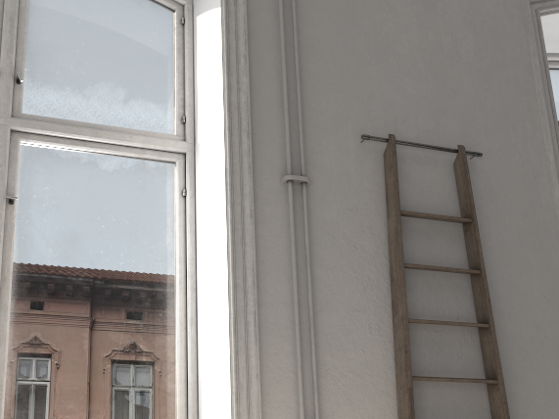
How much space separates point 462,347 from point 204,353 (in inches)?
45.7

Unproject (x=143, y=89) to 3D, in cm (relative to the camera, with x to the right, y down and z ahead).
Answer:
(-67, -59, 438)

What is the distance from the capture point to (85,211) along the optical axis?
4016 millimetres

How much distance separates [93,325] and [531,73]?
265 cm

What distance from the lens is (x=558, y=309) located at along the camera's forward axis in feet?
13.6

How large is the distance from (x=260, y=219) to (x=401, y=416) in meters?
1.03

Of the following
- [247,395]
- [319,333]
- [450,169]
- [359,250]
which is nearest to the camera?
[247,395]

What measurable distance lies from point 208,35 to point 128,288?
1.29m

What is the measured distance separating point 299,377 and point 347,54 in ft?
5.43

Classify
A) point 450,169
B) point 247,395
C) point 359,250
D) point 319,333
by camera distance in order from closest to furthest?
point 247,395 < point 319,333 < point 359,250 < point 450,169

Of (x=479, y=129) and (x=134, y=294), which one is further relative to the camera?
(x=479, y=129)

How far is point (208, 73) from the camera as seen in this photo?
4210 mm

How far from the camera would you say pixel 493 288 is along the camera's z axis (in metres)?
4.06

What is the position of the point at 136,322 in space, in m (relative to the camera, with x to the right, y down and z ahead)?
(-0.64, 0.51, 3.90)

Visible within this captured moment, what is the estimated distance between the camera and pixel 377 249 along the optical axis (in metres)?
3.91

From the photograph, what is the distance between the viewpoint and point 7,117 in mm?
4009

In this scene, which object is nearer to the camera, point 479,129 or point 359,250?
point 359,250

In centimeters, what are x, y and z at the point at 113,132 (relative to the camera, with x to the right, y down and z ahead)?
(-79, -36, 417)

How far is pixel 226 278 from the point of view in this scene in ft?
11.8

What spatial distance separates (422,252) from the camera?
399 centimetres

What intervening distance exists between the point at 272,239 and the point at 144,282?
0.68 metres

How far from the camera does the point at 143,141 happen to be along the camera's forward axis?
4215 mm

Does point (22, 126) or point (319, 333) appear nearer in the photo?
point (319, 333)
